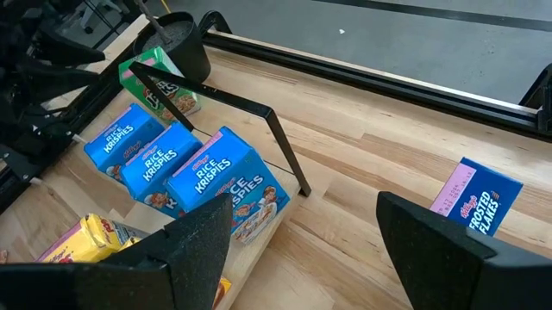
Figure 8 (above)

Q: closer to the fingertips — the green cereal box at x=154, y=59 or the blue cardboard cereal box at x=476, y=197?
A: The blue cardboard cereal box.
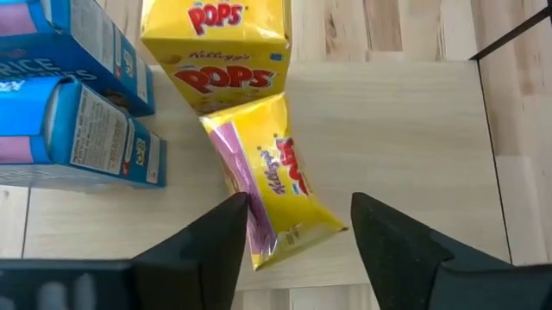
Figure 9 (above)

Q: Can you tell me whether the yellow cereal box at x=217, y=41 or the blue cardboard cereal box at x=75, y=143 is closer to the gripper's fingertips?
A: The yellow cereal box.
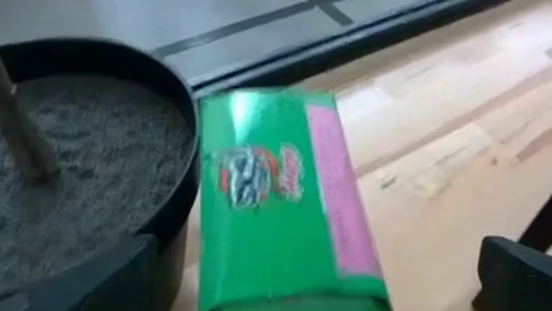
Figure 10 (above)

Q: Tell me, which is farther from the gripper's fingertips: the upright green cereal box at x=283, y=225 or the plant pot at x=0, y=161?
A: The plant pot.
